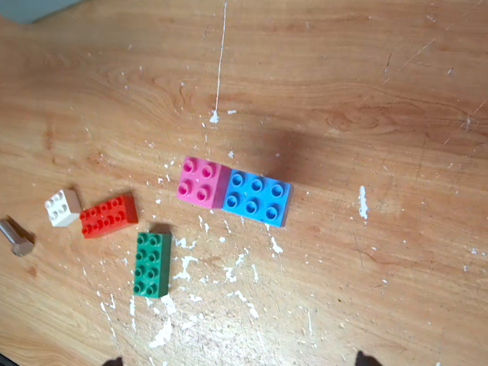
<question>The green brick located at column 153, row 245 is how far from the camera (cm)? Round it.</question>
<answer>32 cm</answer>
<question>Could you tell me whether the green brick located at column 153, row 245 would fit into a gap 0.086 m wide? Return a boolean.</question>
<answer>true</answer>
